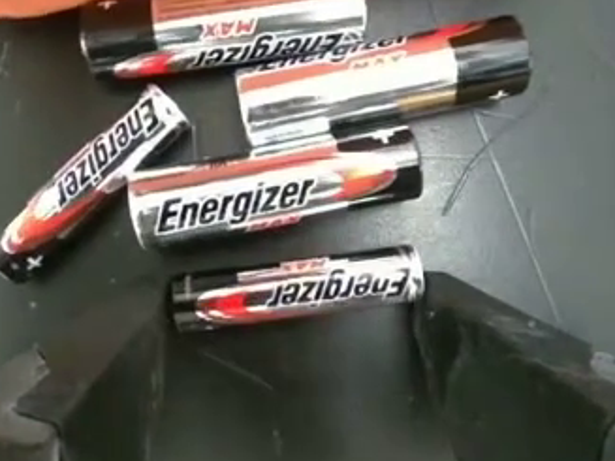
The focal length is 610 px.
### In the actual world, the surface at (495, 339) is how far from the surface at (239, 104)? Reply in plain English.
Roughly 62 mm.

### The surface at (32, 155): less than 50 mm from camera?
no

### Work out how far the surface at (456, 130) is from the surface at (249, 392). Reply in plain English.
I get 63 mm.

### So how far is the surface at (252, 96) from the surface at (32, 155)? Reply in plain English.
I get 46 mm.

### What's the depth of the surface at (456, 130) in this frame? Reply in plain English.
Estimated at 119 mm.

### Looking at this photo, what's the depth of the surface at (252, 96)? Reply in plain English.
The surface at (252, 96) sits about 107 mm away.

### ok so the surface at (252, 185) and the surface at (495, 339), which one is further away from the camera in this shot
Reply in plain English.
The surface at (252, 185) is deeper.

